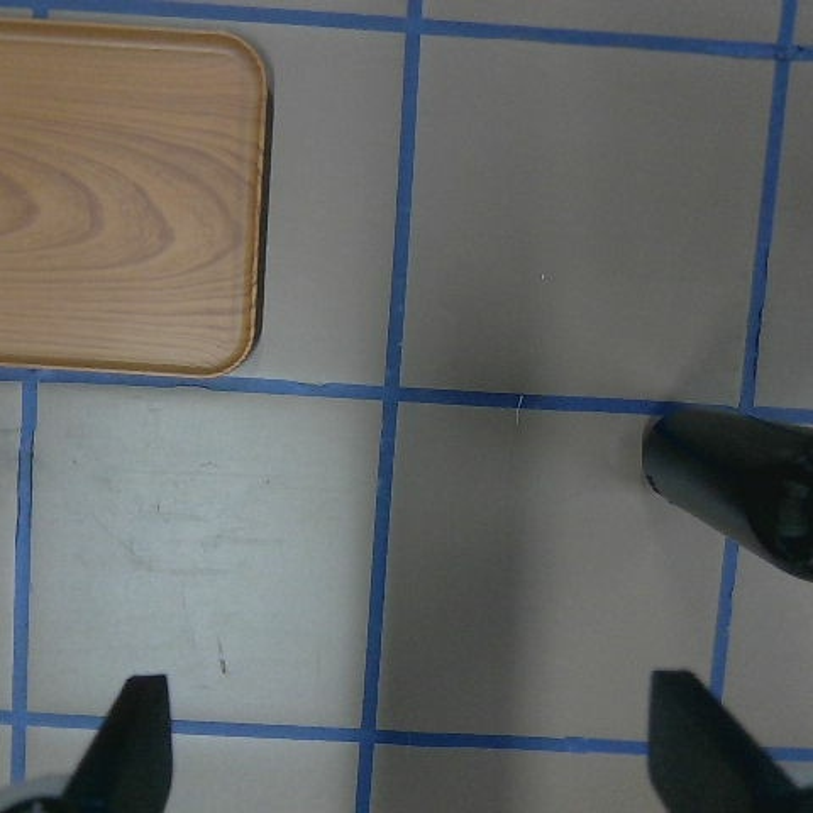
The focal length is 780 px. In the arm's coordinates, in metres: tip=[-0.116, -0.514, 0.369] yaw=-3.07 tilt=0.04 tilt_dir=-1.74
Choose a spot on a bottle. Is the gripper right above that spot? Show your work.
Bottle: pixel (791, 492)
Where the gripper would land: (357, 456)
Offset right in the picture: about 0.198 m
Offset up in the picture: about 0.004 m
Picture right, in the arm's axes = (cos(yaw), sin(yaw)) = (cos(-3.07), sin(-3.07)) = (-0.997, -0.072)
Picture up, in the arm's axes = (-sin(yaw), cos(yaw)) = (0.072, -0.997)
Move = offset right * picture right + offset up * picture up = 0.198 * (-0.997, -0.072) + 0.004 * (0.072, -0.997) = (-0.197, -0.018) m
Target = tip + move = (-0.116, -0.514) + (-0.197, -0.018) = (-0.313, -0.532) m
Distance to move = sqrt((-0.197)^2 + (-0.018)^2) = 0.198 m
Lined up (within 0.02 m)? 0.198 >= 0.02, so no
